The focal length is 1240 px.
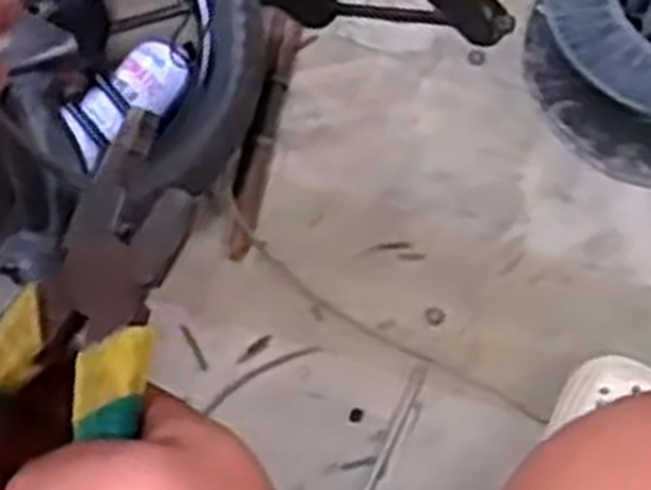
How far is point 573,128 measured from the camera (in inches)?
47.10

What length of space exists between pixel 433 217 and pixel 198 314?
236mm

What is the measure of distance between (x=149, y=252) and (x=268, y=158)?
840 millimetres

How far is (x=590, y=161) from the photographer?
1.185 metres

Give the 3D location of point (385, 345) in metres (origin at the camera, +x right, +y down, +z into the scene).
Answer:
(0.053, 0.089, 1.091)

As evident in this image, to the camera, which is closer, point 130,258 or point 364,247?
point 130,258

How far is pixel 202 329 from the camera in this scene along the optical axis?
43.10 inches

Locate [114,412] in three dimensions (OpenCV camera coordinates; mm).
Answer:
(-59, 47, 352)

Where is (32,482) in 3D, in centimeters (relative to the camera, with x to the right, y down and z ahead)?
(-7.7, 6.2, 32.9)

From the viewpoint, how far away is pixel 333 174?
119.1 cm

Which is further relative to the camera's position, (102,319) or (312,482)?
(312,482)

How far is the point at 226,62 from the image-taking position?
112.4 cm

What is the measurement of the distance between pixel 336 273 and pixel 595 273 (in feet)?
0.778

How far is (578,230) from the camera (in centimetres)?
114.9

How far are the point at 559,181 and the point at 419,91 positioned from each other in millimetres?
164

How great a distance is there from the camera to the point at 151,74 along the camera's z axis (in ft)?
3.777

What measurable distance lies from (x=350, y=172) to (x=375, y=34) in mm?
157

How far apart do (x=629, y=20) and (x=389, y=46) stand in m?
0.245

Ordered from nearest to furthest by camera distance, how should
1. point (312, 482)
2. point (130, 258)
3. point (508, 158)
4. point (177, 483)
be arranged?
point (177, 483) → point (130, 258) → point (312, 482) → point (508, 158)

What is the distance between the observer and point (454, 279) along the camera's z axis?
1125mm

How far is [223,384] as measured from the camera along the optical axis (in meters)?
1.087

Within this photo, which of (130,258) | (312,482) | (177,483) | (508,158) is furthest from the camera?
(508,158)

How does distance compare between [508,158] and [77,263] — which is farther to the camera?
[508,158]
